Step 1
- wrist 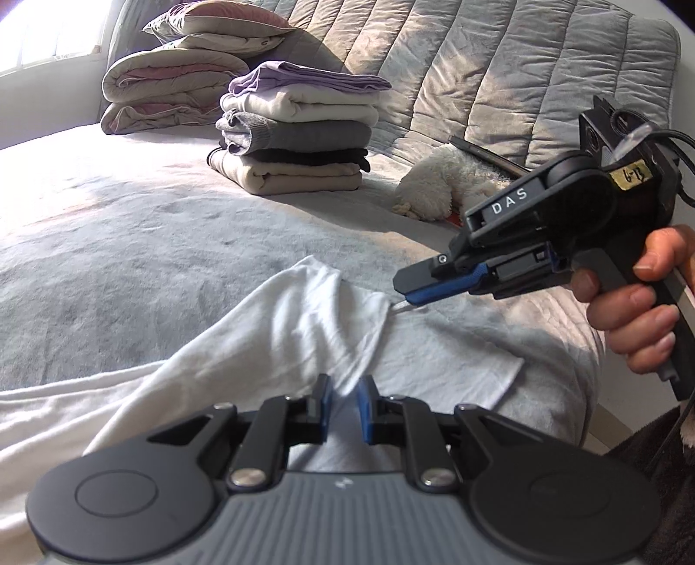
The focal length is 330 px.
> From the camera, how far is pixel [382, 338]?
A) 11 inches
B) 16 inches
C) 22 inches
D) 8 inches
D
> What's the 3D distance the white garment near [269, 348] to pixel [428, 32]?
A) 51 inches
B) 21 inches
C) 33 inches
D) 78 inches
C
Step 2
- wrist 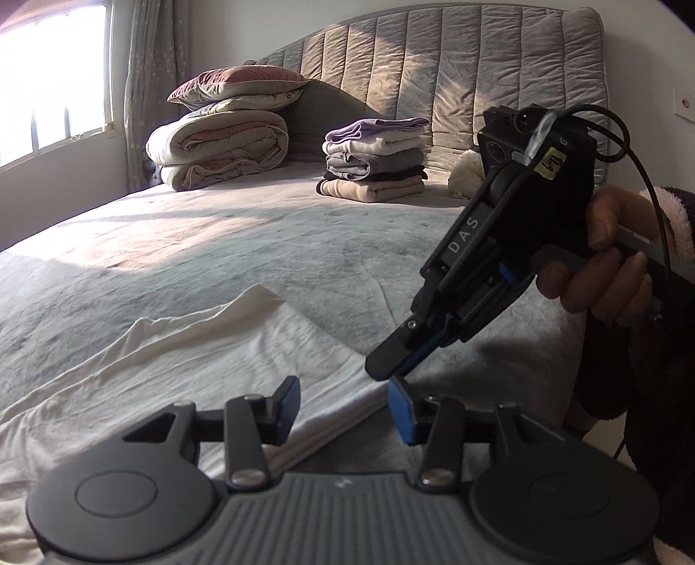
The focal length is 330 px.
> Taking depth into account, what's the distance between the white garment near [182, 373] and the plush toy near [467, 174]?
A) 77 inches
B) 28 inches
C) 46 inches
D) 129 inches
B
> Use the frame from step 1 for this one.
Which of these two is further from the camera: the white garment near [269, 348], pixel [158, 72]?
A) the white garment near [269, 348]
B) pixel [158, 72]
B
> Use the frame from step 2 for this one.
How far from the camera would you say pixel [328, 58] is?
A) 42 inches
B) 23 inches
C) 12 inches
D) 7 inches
A
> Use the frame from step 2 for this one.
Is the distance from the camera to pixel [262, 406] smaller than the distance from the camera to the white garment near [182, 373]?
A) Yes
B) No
A
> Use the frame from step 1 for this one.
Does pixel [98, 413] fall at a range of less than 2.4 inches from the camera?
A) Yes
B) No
B
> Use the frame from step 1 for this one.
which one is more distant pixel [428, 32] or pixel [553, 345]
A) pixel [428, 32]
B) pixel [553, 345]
A
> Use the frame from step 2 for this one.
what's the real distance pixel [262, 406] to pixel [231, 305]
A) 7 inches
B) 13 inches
A
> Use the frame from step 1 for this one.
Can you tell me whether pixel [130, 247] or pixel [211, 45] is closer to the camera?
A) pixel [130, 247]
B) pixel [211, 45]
A
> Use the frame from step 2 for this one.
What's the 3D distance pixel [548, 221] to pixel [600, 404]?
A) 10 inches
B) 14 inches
B
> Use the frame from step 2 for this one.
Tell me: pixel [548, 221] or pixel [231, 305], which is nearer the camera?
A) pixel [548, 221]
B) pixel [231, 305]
A
